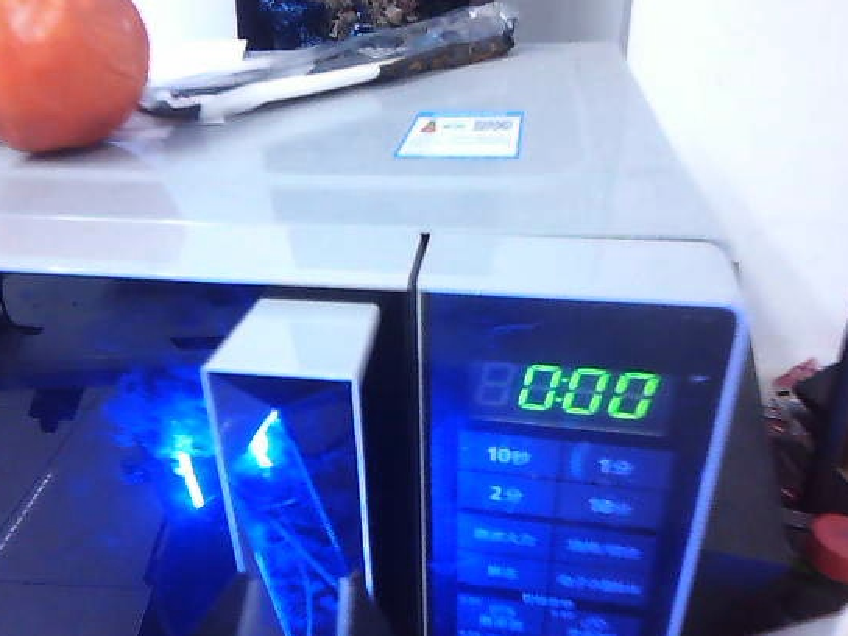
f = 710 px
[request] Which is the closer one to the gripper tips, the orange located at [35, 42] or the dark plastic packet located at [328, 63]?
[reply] The orange
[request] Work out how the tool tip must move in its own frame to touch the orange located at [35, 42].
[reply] 4.2 inches to the left, 1.3 inches up and 7.4 inches forward
